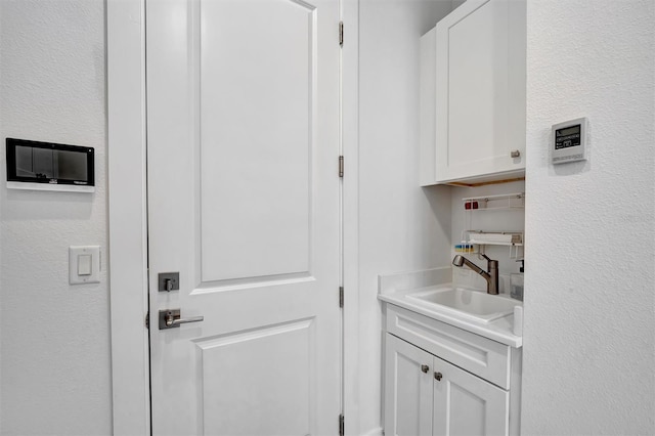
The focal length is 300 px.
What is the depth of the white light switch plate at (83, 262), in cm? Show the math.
Edges: (84, 245), (84, 284)
Actual size ~ 12.3 cm
Size in pixels = 284 - 245 = 39 px
Depth = focal length * actual size / size in pixels = 300 * 12.3 / 39 = 94.6 cm
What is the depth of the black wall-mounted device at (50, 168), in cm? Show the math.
Edges: (6, 163), (95, 168)
Actual size ~ 27.3 cm
Size in pixels = sqrt((95 - 6)**2 + (168 - 163)**2) = 89 px
Depth = focal length * actual size / size in pixels = 300 * 27.3 / 89 = 92.0 cm
